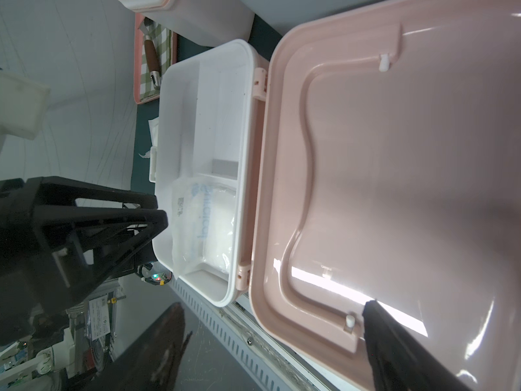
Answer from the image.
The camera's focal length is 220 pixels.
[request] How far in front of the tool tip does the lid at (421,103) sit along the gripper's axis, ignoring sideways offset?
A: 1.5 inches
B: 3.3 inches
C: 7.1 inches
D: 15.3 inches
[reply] B
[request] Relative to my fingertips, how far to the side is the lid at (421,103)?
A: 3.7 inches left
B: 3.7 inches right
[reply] B
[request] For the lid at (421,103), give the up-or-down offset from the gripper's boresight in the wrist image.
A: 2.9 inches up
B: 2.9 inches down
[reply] A
